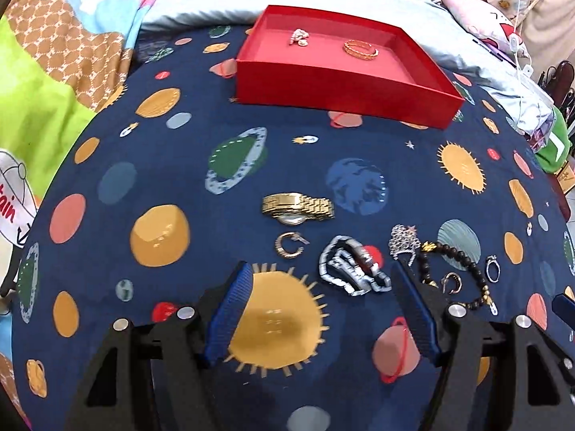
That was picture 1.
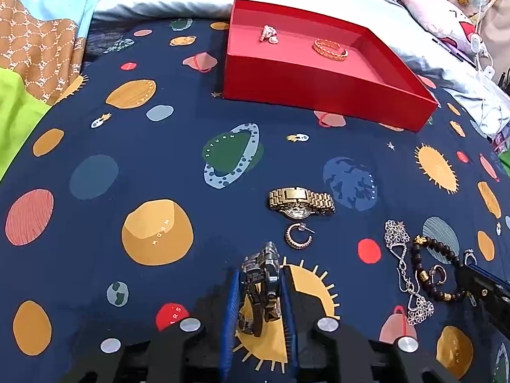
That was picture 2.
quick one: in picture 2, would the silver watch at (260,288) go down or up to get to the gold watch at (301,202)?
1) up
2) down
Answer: 1) up
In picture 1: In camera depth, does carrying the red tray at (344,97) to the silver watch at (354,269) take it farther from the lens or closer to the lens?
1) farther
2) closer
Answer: 2) closer
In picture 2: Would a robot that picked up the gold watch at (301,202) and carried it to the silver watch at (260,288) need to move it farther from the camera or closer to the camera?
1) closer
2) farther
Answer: 1) closer
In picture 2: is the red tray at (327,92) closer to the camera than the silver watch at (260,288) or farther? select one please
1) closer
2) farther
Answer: 2) farther
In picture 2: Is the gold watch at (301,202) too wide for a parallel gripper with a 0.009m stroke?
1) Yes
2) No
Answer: 1) Yes
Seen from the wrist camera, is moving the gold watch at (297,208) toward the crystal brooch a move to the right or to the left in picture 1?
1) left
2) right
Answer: 2) right
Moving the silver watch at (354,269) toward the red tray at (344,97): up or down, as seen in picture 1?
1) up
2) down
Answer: 1) up
